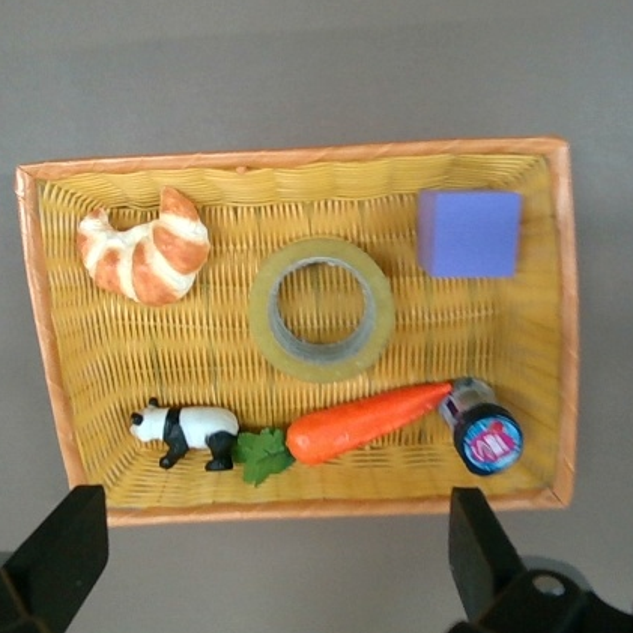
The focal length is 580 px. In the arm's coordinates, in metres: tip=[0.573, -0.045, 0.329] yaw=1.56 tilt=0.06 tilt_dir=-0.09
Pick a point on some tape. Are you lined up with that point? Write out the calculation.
Tape: pixel (307, 361)
Spot straight below the gripper: (304, 316)
Gap right in the image ≈ 0.003 m
Gap up in the image ≈ -0.026 m
Image right, in the arm's axes = (cos(yaw), sin(yaw)) = (cos(1.56), sin(1.56)) = (0.011, 1.000)
Image up, in the arm's axes = (-sin(yaw), cos(yaw)) = (-1.000, 0.011)
Move = gap right · image right + gap up · image up = 0.003 · (0.011, 1.000) + (-0.026) · (-1.000, 0.011) = (0.026, 0.003) m
Goal = tip + move = (0.573, -0.045) + (0.026, 0.003) = (0.599, -0.042) m
Distance to move = √(0.026² + 0.003²) = 0.026 m
Lined up (within 0.02 m)? 0.026 ≥ 0.02, so no
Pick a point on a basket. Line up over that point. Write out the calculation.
Basket: pixel (115, 354)
Spot straight below the gripper: (304, 316)
Gap right in the image ≈ -0.161 m
Gap up in the image ≈ -0.028 m
Image right, in the arm's axes = (cos(yaw), sin(yaw)) = (cos(1.56), sin(1.56)) = (0.011, 1.000)
Image up, in the arm's axes = (-sin(yaw), cos(yaw)) = (-1.000, 0.011)
Move = gap right · image right + gap up · image up = -0.161 · (0.011, 1.000) + (-0.028) · (-1.000, 0.011) = (0.026, -0.161) m
Goal = tip + move = (0.573, -0.045) + (0.026, -0.161) = (0.599, -0.206) m
Distance to move = √(0.026² + (-0.161)²) = 0.163 m
Lined up to begin with (within 0.02 m)? 0.163 ≥ 0.02, so no
